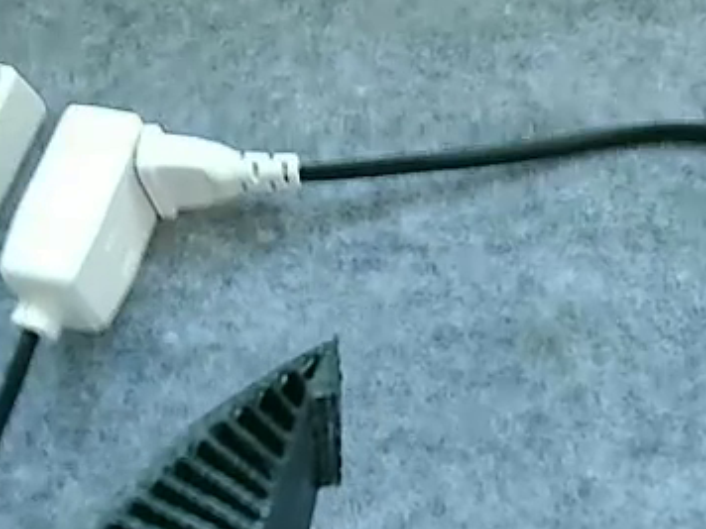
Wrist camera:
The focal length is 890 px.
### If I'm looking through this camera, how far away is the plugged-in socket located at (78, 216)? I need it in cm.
About 21.1 centimeters from the camera.

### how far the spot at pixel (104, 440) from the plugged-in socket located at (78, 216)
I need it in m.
Somewhere around 0.054 meters.

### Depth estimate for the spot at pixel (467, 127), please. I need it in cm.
About 23.4 centimeters.

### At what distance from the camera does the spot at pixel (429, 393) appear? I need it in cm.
20.8 centimeters from the camera.

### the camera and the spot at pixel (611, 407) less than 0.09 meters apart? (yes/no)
No.

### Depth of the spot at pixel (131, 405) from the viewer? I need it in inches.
Estimated at 8.7 inches.

